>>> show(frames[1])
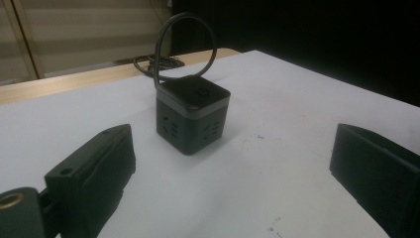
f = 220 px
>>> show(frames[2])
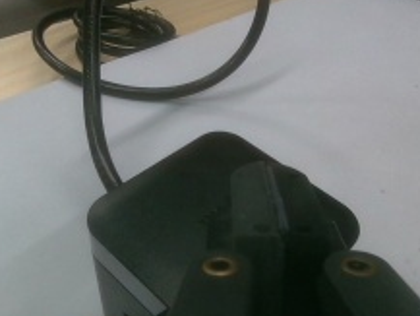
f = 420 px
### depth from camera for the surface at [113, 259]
approximately 0.106 meters

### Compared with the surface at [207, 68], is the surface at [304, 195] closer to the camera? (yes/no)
yes

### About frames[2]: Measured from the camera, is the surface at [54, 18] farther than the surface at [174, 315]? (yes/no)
yes

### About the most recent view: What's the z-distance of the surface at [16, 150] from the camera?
approximately 0.208 meters

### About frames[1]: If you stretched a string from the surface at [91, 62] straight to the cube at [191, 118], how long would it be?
approximately 1.523 meters

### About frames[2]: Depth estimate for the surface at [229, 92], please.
approximately 0.265 meters

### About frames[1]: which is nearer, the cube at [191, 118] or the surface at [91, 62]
the cube at [191, 118]

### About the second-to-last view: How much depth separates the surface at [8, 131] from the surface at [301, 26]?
approximately 0.489 meters

